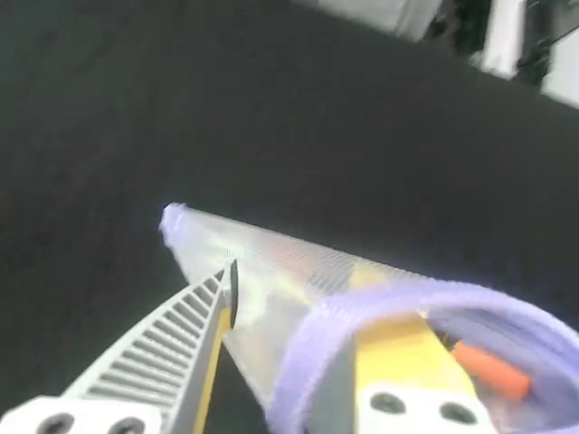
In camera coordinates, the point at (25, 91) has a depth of 28.1 centimeters.
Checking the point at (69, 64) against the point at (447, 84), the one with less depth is the point at (69, 64).
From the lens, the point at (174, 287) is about 28.0 centimeters away.
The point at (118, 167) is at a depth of 28.4 centimeters.
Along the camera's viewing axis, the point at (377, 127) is 31.7 centimeters out.
